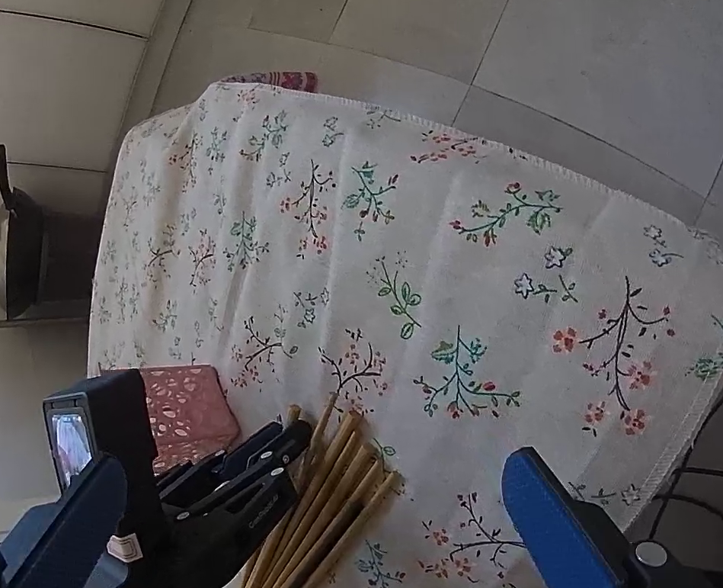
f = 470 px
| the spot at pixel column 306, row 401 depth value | 29.4 centimetres |
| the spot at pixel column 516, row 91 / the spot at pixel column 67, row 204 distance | 121.8 centimetres |
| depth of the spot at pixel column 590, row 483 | 16.7 centimetres |
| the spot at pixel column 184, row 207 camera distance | 42.9 centimetres |
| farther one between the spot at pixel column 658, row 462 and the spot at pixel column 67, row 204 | the spot at pixel column 67, row 204 |
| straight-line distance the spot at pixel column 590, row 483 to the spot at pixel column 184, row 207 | 40.7 centimetres |
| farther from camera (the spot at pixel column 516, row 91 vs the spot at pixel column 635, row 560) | the spot at pixel column 516, row 91 |
